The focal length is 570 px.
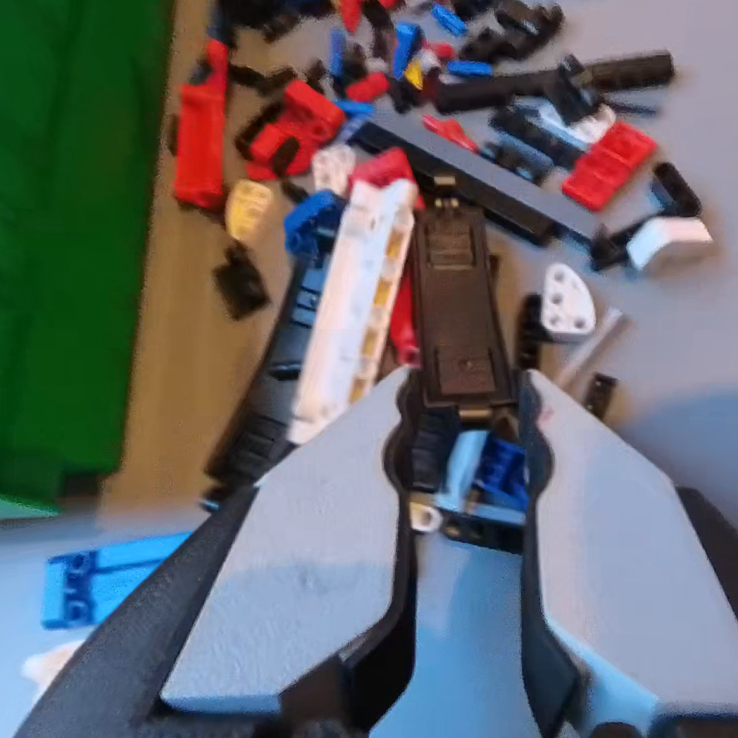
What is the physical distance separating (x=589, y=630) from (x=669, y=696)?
11 mm

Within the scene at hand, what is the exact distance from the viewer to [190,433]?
0.215 m

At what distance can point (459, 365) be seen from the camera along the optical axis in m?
0.157

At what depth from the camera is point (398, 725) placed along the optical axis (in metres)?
0.155

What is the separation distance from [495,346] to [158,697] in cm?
11.9

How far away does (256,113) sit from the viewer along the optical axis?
0.855ft

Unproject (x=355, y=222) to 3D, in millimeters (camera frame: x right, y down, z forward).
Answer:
(-2, -48, 202)

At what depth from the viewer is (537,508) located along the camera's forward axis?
0.289ft

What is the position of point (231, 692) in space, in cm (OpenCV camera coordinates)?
(-1.5, 3.7, 6.4)

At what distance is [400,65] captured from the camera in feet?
0.765

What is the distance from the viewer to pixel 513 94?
0.215 metres

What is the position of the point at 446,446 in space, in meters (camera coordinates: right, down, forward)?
(0.024, 0.023, 0.161)

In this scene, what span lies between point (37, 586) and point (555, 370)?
19.0 centimetres

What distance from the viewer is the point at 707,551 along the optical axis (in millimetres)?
72

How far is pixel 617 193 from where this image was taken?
19.3 cm
